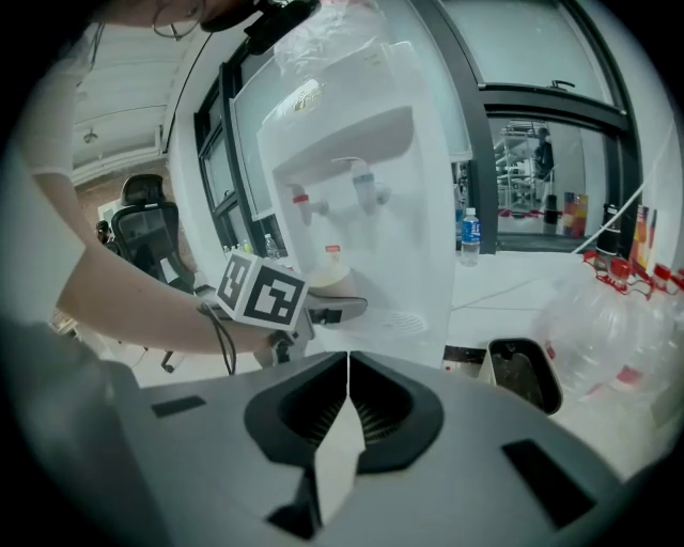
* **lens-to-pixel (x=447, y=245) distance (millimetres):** 165
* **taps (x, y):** (x=363, y=186)
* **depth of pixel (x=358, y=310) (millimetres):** 245
